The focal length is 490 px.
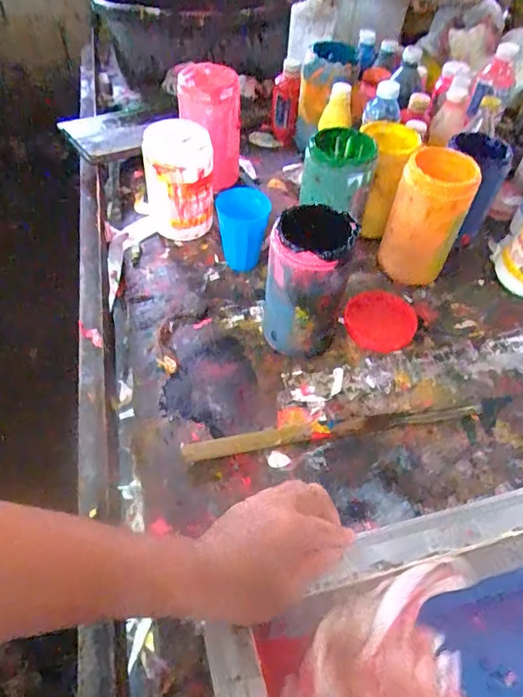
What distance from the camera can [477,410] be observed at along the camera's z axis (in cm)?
58.1

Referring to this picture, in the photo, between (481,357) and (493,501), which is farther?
(481,357)

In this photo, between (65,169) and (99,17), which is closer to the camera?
(65,169)

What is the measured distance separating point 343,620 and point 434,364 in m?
0.339

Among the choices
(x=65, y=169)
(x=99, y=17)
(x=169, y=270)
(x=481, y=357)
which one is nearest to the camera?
(x=481, y=357)

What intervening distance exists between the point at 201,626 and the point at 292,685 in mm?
87

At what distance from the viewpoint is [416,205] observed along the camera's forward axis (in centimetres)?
62.8

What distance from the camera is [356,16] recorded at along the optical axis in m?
1.106

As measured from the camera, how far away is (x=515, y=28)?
1.135 metres

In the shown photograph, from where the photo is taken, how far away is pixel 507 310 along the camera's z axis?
0.708 m

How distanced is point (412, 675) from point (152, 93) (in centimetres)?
112.3

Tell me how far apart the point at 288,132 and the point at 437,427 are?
0.708 m

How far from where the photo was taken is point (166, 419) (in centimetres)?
55.6

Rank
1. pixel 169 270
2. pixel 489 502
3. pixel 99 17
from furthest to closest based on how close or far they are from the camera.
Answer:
pixel 99 17 > pixel 169 270 > pixel 489 502

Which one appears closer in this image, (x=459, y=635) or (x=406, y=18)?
(x=459, y=635)

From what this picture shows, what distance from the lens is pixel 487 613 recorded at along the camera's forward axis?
0.441 meters

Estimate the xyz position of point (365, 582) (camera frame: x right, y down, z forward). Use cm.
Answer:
(9.2, 20.7, 43.0)

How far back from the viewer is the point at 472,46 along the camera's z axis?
1.062 meters

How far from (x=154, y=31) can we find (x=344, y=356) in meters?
1.003

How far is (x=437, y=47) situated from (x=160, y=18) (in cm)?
64.2

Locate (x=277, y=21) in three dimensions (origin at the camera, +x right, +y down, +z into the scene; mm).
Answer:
(44, -906, 1350)

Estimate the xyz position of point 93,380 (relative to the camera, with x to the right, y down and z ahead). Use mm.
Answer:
(-201, 39, 585)

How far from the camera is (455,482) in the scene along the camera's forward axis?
1.721 feet
